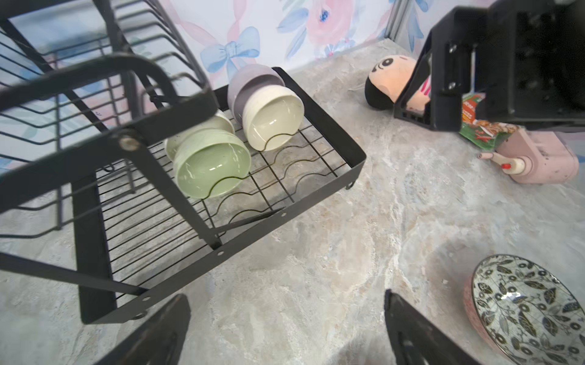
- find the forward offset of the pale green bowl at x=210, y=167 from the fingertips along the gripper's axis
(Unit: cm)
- 26.0 cm.
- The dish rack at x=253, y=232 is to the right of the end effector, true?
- No.
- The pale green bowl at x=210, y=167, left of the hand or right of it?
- Left.
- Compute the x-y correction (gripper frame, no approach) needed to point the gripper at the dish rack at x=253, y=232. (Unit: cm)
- Left 4.7 cm; down 8.7 cm.
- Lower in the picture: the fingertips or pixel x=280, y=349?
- Pixel x=280, y=349.
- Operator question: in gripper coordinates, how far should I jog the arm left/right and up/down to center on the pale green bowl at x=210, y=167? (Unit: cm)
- Left 13.1 cm; down 4.3 cm.
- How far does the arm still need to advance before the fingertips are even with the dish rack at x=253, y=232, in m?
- 0.155 m.
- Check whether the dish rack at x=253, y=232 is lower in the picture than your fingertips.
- No.
